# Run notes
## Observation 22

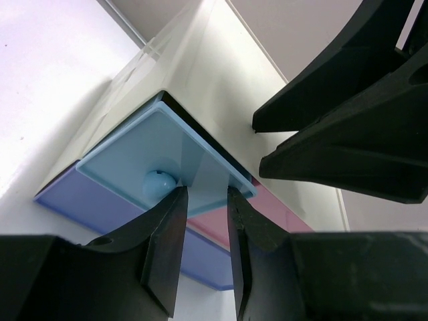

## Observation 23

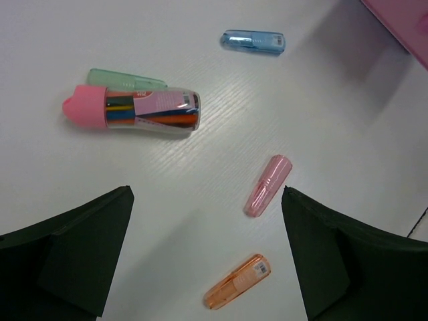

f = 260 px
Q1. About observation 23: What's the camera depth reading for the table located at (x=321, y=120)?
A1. 36.4 cm.

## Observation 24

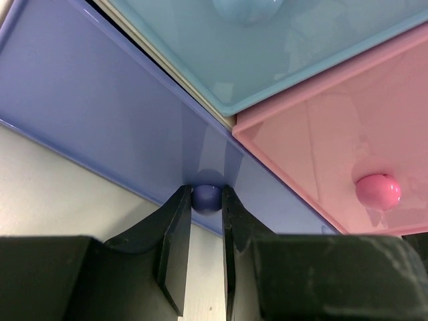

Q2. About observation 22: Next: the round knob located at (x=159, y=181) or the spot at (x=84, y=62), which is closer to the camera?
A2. The round knob located at (x=159, y=181).

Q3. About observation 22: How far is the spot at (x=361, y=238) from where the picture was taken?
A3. 3.3 cm.

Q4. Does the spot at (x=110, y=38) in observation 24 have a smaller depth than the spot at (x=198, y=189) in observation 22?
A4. Yep.

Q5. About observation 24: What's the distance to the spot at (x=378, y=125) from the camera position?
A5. 9.9 cm.

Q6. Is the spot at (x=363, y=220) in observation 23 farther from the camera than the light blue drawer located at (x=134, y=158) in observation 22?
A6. Yep.

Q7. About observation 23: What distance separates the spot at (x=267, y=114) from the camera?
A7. 34.1 cm.

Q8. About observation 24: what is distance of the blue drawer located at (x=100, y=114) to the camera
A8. 10.2 cm.

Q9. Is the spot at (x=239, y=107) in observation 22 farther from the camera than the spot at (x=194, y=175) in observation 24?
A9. Yep.

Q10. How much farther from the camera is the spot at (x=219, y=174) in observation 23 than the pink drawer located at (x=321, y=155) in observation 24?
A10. 20.0 cm.

